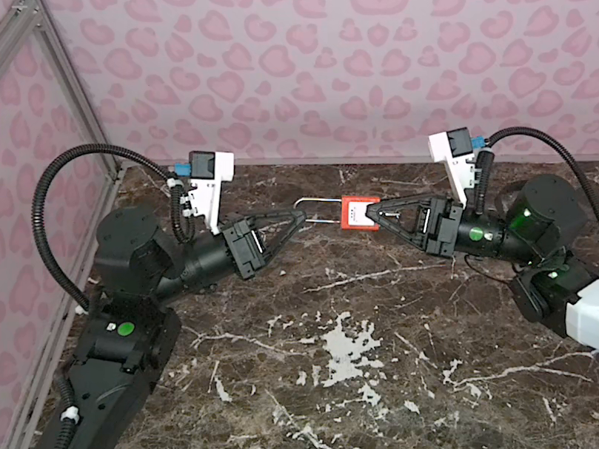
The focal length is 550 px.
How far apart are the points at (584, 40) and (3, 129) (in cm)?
104.4
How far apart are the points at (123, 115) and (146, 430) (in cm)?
64.1
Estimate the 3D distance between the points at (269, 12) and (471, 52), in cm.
38.9
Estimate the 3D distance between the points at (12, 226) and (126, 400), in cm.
58.3
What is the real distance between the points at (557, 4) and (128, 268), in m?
0.862
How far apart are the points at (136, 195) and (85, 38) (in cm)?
32.9
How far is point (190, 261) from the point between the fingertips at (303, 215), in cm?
14.1
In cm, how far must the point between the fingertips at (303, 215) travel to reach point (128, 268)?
21.7
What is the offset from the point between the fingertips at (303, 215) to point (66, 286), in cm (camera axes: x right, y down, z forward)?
-22.3, 6.8, -11.5
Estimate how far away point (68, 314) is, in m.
1.032
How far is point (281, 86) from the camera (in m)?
1.114
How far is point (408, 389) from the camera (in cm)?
90.1
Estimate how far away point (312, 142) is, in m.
1.234
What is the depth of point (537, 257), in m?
0.591
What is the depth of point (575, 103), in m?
1.155
